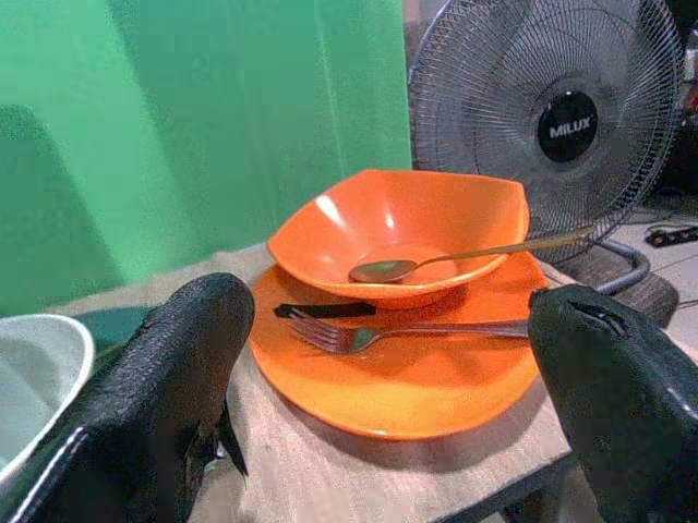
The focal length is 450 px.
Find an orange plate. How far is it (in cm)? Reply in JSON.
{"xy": [382, 215], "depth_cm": 37.2}
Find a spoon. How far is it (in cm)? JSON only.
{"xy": [386, 271], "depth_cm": 33.9}
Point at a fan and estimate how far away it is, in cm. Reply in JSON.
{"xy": [549, 95], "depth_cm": 57.2}
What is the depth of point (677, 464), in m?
0.06
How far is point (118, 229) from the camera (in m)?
0.39
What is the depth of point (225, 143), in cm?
39.3
